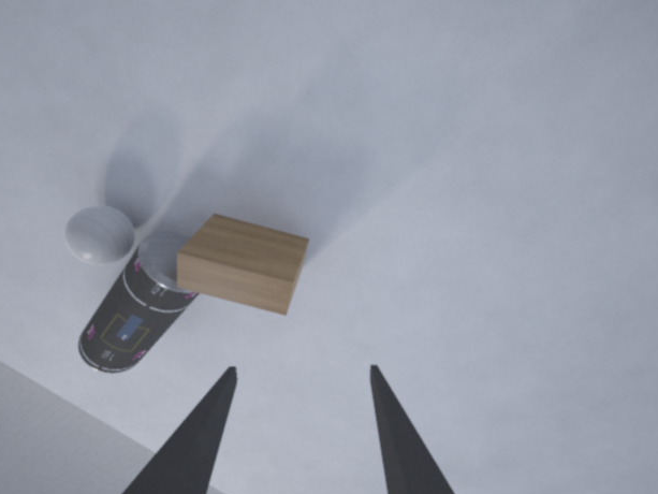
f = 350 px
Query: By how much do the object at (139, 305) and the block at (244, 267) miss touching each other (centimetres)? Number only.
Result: 0.4
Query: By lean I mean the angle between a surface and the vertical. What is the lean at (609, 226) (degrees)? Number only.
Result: 90
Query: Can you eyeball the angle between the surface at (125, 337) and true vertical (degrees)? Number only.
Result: 79
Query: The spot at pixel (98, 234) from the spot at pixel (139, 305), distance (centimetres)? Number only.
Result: 5.4
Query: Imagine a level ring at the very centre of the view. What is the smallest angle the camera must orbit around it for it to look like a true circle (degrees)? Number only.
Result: 31
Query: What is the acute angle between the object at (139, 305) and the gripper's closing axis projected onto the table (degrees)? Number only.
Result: 49
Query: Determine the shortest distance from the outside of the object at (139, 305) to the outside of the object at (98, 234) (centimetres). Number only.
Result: 0.5
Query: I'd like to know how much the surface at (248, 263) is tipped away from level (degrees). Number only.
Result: 90
